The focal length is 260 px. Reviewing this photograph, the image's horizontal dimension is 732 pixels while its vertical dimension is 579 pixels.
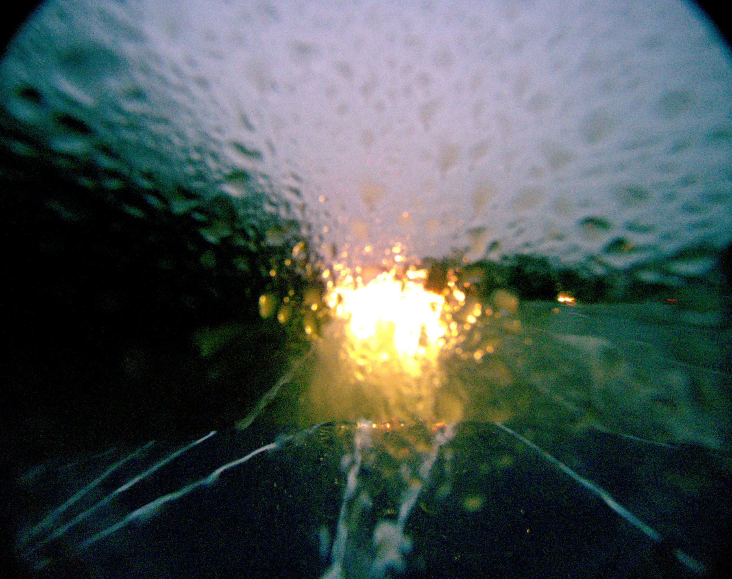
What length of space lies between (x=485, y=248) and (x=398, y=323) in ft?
206

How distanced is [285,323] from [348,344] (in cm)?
748

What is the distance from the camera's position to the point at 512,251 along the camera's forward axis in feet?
193

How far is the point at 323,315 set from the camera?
54.7ft

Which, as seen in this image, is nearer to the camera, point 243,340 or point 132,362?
point 132,362

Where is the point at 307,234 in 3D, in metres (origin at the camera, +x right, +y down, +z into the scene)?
(-5.32, -5.14, 22.75)

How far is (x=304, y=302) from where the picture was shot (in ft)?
95.5

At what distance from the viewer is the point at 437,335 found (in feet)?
30.6

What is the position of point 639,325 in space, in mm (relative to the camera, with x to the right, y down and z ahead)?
(10921, 1318, 10323)

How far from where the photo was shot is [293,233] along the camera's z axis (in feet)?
72.1

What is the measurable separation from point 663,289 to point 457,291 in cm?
4390

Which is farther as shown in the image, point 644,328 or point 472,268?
point 472,268

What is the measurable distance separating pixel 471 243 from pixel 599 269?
39838mm

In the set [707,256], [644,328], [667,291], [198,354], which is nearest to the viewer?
[198,354]

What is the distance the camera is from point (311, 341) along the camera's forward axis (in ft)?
29.0

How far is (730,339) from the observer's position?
747 cm

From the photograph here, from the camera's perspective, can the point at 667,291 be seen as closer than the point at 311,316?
No

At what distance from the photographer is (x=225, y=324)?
12.0 metres

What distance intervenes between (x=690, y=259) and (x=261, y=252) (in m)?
69.9

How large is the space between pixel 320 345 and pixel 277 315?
12731 mm

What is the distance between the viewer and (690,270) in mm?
45299

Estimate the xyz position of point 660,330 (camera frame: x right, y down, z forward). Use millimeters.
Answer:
(10469, 1342, 9164)

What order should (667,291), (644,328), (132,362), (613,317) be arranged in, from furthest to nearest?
(667,291) → (613,317) → (644,328) → (132,362)
